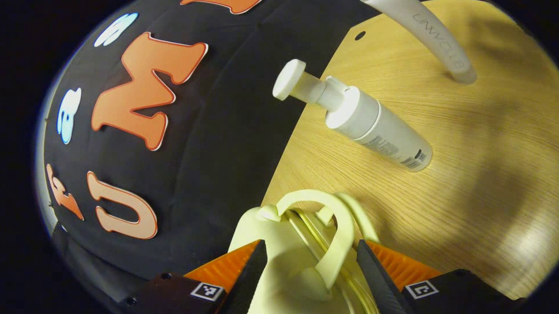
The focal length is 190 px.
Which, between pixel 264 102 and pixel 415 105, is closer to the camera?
pixel 415 105

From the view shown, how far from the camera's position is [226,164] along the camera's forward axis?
605 millimetres

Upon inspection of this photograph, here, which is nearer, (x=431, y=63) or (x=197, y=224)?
(x=431, y=63)

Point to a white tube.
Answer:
(431, 33)

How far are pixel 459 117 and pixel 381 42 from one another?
368 mm

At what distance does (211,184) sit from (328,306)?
1.880 feet

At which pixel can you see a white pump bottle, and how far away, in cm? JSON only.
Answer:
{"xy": [380, 131], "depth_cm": 14.7}

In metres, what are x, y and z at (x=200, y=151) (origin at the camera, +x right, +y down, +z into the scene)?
(-0.258, -0.022, 0.560)

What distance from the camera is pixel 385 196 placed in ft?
0.72

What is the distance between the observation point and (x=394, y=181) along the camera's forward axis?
0.704 feet

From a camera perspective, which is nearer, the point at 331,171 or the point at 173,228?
the point at 331,171

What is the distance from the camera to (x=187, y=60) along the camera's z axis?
17.68 inches

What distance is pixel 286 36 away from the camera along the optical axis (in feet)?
1.70

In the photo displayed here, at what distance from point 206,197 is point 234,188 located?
0.11 meters

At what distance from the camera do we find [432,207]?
0.15 metres

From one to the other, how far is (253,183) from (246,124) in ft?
0.78

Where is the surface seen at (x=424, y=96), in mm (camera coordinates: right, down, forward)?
(209, -110, 199)

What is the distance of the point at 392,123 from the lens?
0.485 ft

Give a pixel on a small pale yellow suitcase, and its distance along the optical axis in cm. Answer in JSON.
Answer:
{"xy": [293, 304], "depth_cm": 9.8}

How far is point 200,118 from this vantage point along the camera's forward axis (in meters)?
0.53
